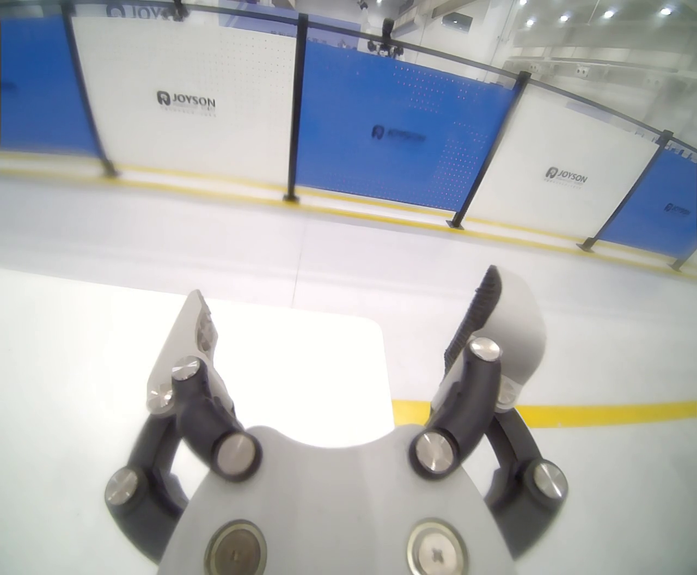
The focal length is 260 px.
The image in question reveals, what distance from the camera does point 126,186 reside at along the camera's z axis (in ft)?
5.83

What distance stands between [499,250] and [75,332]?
2.27 meters

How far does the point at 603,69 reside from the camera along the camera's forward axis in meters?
1.67

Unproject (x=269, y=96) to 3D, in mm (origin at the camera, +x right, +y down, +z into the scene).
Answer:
(-501, -1147, 1643)

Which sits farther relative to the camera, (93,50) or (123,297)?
(93,50)

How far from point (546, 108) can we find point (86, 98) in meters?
3.12

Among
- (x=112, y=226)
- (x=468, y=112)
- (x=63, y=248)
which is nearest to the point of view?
(x=63, y=248)

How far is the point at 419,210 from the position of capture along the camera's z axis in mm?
2177

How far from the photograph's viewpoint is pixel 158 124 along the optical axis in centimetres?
172.0

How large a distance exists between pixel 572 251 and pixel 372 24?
7.608 feet

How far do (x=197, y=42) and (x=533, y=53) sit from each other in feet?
7.28

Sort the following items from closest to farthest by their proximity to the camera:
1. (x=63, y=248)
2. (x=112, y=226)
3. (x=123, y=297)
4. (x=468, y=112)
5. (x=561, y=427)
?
1. (x=123, y=297)
2. (x=561, y=427)
3. (x=63, y=248)
4. (x=112, y=226)
5. (x=468, y=112)

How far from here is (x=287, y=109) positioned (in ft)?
5.56

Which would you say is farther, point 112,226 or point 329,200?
point 329,200

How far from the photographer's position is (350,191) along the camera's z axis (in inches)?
81.54

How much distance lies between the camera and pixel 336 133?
1800 millimetres

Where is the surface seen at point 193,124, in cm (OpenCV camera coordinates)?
(-105.8, -102.6, 172.9)

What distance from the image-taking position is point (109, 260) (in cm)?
128.2

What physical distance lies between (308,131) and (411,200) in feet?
3.11

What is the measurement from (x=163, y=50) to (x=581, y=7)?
2.76 meters

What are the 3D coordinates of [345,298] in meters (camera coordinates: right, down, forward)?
(-0.010, 0.124, 1.361)

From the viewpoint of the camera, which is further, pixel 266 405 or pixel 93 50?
pixel 93 50

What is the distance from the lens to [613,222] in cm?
227.4
